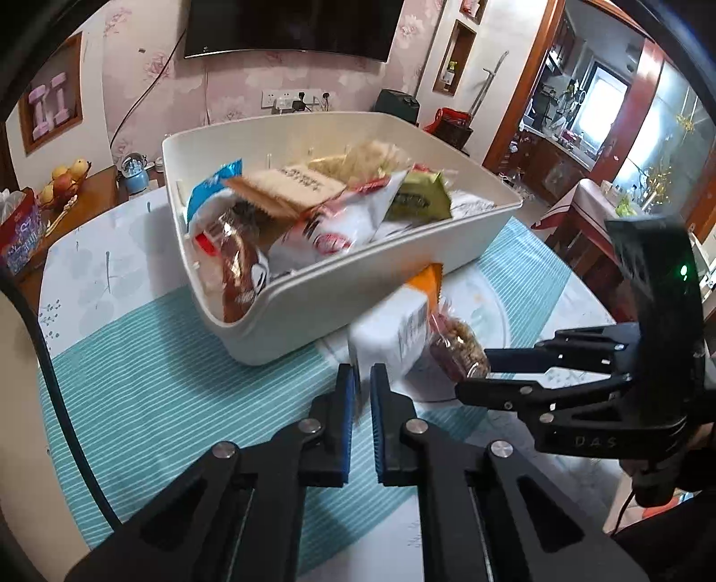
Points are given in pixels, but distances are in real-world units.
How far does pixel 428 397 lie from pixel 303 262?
124mm

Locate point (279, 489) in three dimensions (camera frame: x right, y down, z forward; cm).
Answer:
(-1.9, 4.5, 5.4)

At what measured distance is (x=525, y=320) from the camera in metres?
0.254

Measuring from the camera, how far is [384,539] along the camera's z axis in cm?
12.0

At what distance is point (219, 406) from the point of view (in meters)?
0.151

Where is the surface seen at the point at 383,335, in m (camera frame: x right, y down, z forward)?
(0.012, 0.015, 0.126)

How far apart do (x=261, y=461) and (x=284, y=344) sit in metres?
0.100

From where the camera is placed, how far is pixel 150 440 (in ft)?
0.403

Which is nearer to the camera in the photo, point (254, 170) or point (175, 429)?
point (175, 429)

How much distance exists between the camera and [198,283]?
0.113 meters

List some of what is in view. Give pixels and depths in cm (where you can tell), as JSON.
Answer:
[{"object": "fruit bowl", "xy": [61, 184]}, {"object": "red bag", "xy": [19, 237]}, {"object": "teal striped cloth", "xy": [156, 381], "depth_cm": 14.7}, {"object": "cream bin", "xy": [358, 286], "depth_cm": 15.5}]

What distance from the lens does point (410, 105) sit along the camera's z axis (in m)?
1.238

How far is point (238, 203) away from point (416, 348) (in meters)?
0.176

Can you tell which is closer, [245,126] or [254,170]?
[245,126]

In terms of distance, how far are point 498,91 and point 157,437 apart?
229.7 centimetres

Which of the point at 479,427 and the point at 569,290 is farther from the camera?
the point at 569,290

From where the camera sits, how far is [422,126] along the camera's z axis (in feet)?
5.405

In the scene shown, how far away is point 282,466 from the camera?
0.203ft
